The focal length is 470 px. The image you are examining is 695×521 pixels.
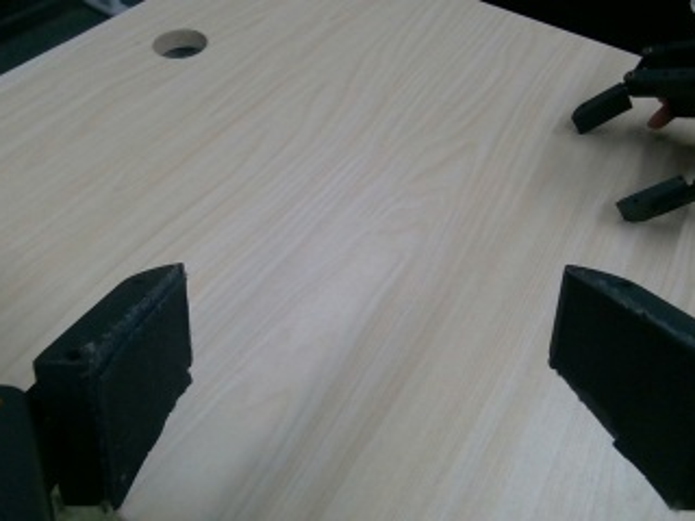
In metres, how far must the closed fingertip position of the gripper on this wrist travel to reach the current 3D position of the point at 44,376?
0.070

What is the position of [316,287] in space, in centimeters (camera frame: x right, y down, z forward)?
(-1.9, 1.6, 28.6)

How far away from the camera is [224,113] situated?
37.4 cm

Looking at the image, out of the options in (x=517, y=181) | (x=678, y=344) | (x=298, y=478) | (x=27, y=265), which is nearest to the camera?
(x=678, y=344)

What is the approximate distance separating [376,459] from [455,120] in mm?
273

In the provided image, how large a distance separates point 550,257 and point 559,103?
171 mm

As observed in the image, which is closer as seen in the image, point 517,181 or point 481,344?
point 481,344

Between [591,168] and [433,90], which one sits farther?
[433,90]

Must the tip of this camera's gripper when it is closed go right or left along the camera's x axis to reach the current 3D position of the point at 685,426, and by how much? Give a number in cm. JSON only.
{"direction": "right", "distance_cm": 4.3}

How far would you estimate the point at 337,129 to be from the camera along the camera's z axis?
0.371 metres

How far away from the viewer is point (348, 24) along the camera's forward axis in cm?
46.1

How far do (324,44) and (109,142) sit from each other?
214 millimetres

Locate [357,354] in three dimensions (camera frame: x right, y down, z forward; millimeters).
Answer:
(5, 53, 264)

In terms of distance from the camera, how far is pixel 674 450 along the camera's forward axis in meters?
0.071

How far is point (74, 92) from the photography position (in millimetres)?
379

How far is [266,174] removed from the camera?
0.338m

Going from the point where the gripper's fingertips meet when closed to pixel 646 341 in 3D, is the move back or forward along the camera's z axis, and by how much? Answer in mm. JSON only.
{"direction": "back", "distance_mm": 38}

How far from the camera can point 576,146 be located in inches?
14.89

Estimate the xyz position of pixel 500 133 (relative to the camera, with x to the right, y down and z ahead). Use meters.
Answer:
(0.122, -0.102, 0.382)

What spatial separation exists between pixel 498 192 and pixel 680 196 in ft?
0.362

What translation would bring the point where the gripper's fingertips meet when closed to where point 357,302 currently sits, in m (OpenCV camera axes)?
(0.000, 0.018, 0.168)

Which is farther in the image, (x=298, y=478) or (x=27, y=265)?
(x=27, y=265)

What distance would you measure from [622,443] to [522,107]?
374 millimetres

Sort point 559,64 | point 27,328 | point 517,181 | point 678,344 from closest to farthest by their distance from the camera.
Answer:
point 678,344 → point 27,328 → point 517,181 → point 559,64

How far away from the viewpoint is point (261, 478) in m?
0.224

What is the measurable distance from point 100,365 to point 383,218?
0.267 metres

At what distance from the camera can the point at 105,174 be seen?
328mm
